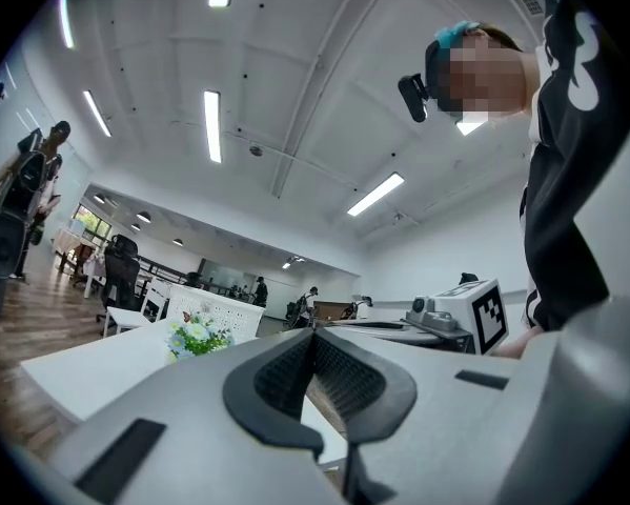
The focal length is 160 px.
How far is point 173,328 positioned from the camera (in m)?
0.236

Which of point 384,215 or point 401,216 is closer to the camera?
point 401,216

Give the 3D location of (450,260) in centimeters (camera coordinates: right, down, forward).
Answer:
(231.8, 13.0, 222.9)

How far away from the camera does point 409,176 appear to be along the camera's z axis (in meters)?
2.379

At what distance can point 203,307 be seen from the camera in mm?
452

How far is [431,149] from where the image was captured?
71.69 inches

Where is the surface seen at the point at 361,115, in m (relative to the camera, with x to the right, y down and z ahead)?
(0.640, -1.901, 1.747)

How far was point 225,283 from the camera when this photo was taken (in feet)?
15.374

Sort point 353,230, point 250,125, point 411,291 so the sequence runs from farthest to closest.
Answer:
point 353,230, point 411,291, point 250,125

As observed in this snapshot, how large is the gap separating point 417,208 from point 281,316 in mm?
4800

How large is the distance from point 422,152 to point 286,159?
2.314 meters

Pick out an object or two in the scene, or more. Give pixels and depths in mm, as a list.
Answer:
- flowers (195, 335): 265 mm

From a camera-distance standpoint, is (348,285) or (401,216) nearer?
(401,216)

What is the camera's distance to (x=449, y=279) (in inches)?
85.58

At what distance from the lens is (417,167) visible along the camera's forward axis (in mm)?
2185

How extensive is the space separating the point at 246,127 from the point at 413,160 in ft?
9.533

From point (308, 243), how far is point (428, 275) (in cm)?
264.4

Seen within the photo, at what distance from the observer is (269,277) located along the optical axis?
5053 millimetres
